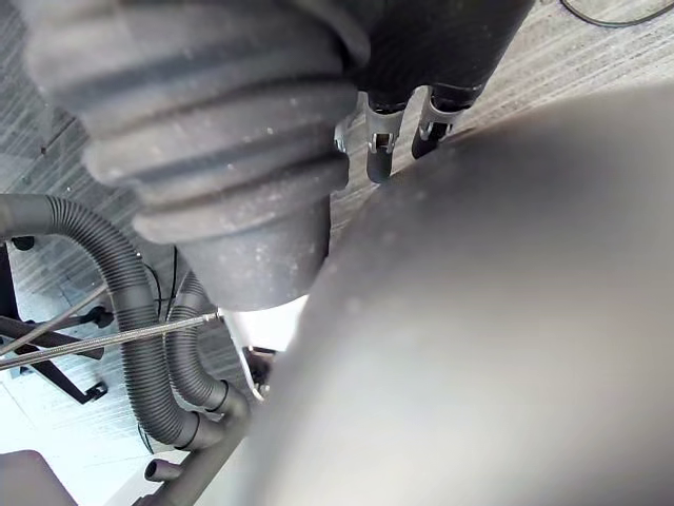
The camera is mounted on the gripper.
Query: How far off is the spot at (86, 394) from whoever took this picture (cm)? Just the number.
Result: 103.6
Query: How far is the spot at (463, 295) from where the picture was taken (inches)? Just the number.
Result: 2.6
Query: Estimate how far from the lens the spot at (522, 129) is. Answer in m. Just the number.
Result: 0.107
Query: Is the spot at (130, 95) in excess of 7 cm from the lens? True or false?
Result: false
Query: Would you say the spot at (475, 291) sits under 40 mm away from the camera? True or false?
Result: false
